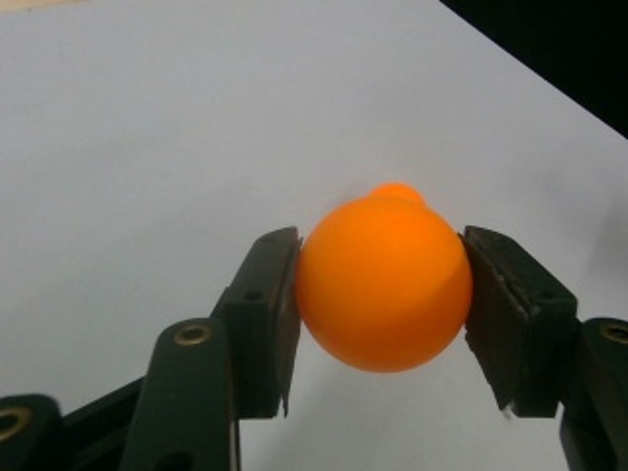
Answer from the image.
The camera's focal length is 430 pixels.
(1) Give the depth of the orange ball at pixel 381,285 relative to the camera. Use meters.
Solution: 0.073 m
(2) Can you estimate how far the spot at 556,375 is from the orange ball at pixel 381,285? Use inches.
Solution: 1.2 in
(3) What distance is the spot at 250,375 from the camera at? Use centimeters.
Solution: 7.5 cm
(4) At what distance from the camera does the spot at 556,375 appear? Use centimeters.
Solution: 6.5 cm
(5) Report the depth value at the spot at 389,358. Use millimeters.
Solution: 83 mm
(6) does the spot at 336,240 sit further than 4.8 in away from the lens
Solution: no
